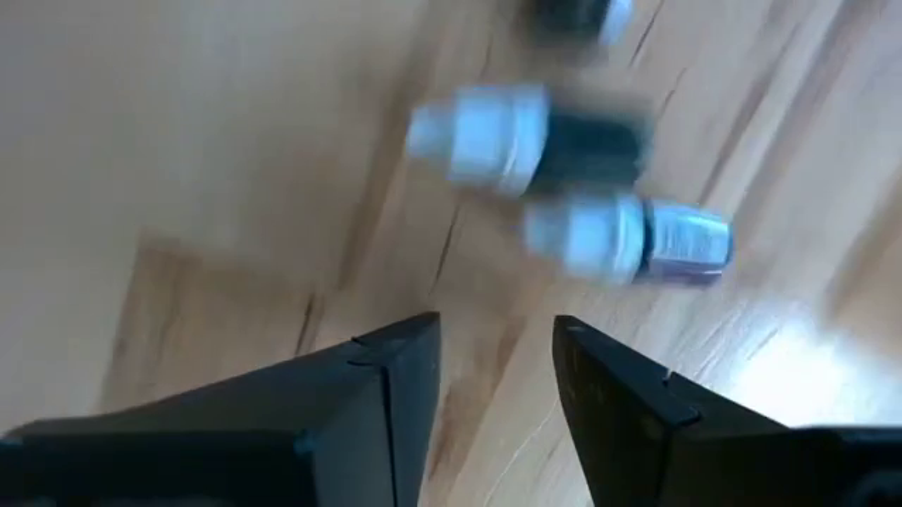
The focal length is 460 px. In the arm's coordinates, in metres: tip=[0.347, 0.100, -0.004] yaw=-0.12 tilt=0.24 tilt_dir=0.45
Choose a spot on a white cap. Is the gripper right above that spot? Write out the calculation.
White cap: at (584, 230)
Going straight down, the gripper lands at: (498, 327)
Error right in the image ≈ 0.014 m
Error up in the image ≈ 0.027 m
Image right, in the arm's axes = (cos(yaw), sin(yaw)) = (cos(-0.12), sin(-0.12)) = (0.993, -0.120)
Image up, in the arm's axes = (-sin(yaw), cos(yaw)) = (0.120, 0.993)
Move = error right * image right + error up * image up = 0.014 * (0.993, -0.120) + 0.027 * (0.120, 0.993) = (0.017, 0.025) m
Goal = tip + move = (0.347, 0.100) + (0.017, 0.025) = (0.364, 0.125) m
Length of the move = sqrt(0.017^2 + 0.025^2) = 0.030 m
Lined up (within 0.02 m)? 0.030 >= 0.02, so no
